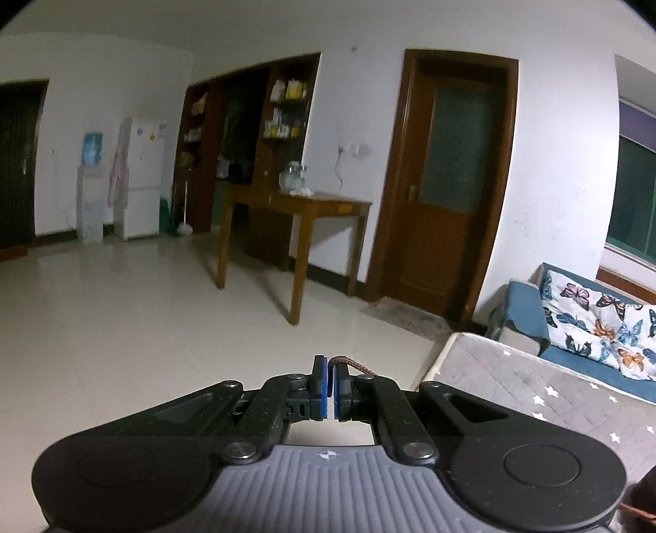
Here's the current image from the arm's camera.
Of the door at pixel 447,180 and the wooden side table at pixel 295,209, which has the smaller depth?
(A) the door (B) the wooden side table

(B) the wooden side table

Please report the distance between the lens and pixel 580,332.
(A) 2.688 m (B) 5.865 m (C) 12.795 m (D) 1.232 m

(D) 1.232 m

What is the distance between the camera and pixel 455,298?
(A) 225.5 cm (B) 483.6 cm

(A) 225.5 cm

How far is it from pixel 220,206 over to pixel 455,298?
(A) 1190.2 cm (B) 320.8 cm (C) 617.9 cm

(B) 320.8 cm

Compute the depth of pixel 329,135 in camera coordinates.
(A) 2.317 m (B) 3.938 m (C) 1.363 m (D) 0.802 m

(A) 2.317 m

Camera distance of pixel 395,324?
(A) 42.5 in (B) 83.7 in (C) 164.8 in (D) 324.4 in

(B) 83.7 in

